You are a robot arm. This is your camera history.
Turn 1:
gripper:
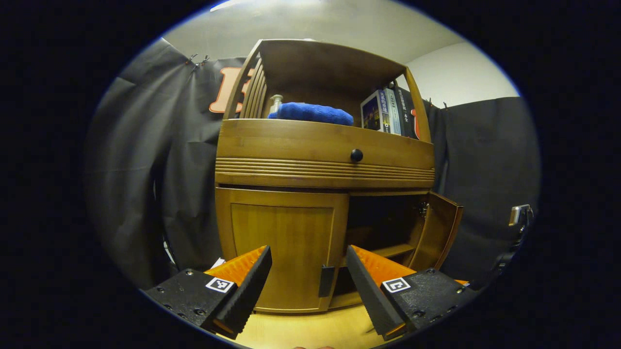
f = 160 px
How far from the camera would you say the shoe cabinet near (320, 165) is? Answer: approx. 29.2 centimetres
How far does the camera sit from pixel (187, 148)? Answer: approx. 49.9 centimetres
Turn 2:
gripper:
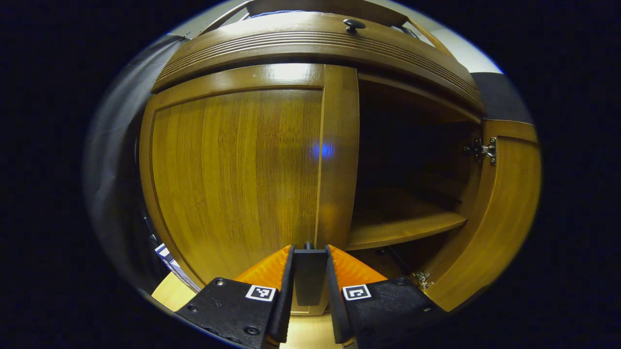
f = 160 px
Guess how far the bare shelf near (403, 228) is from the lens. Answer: approx. 18.3 centimetres
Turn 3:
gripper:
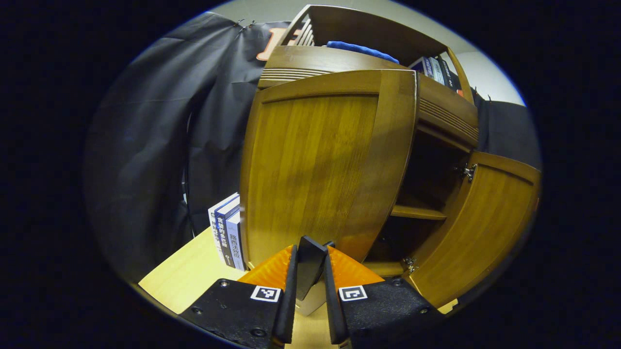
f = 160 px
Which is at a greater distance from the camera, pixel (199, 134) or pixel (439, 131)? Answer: pixel (199, 134)
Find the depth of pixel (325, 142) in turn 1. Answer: approx. 29.2 centimetres
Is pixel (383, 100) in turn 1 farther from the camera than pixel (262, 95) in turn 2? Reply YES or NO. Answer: YES
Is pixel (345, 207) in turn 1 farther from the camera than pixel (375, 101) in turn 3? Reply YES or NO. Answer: YES
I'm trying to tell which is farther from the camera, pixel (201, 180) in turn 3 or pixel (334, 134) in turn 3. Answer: pixel (201, 180) in turn 3
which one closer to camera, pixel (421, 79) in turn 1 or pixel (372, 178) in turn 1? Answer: pixel (372, 178) in turn 1
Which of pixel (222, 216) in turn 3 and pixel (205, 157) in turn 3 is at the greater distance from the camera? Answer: pixel (205, 157) in turn 3
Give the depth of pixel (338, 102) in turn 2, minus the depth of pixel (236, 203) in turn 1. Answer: -15.7 centimetres
